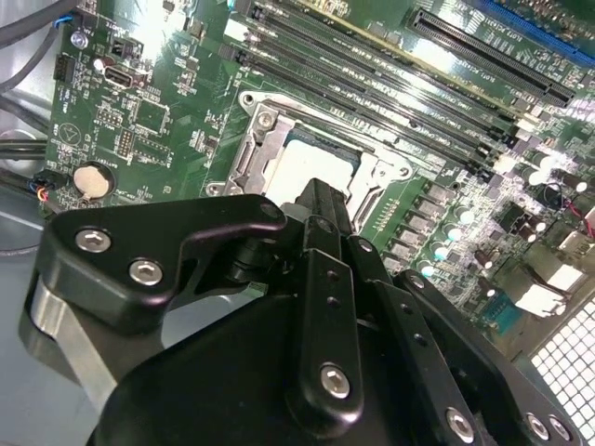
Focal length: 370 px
Prompt: Depth of point 491,274 from the viewer?
[a] 51.6cm
[b] 24.0cm
Response: b

Prompt: Depth of point 40,190 from the viewer?
[a] 43.9cm
[b] 20.0cm
Response: b

Prompt: Depth of point 98,152 from the viewer?
[a] 21.1cm
[b] 10.8cm
[c] 41.4cm
[d] 5.5cm
Response: a

Prompt: Depth of point 384,213 from the viewer?
[a] 11.8cm
[b] 22.3cm
Response: b

Prompt: Depth of point 339,286 from the viewer?
[a] 8.9cm
[b] 2.8cm
[c] 5.0cm
[d] 1.6cm
Response: a

Prompt: Depth of point 416,90 from the viewer?
[a] 12.9cm
[b] 19.0cm
Response: b

